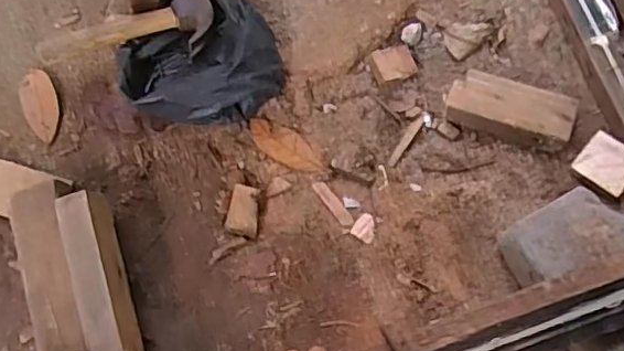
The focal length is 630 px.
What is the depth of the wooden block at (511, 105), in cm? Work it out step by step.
Edge pixels: (446, 95), (573, 130)
True size ~ 15.6 cm
Size in the image = sqrt((573 - 446)**2 + (130 - 95)**2) = 132 px
Depth = focal length * true size / size in the image = 630 * 15.6 / 132 = 74.5 cm
